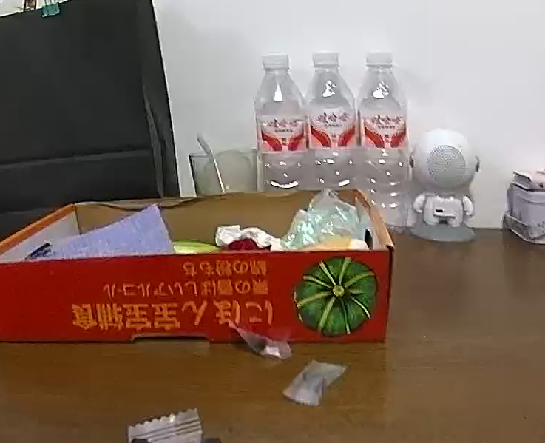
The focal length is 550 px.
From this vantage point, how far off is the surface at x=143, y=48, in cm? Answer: 61.4 cm
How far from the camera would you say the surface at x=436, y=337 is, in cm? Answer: 39.8 cm
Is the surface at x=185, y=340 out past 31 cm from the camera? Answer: yes
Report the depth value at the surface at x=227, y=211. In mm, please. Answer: 596 mm
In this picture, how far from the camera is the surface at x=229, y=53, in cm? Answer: 69.9 cm
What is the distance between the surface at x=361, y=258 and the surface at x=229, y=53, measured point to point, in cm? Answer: 42.2 cm
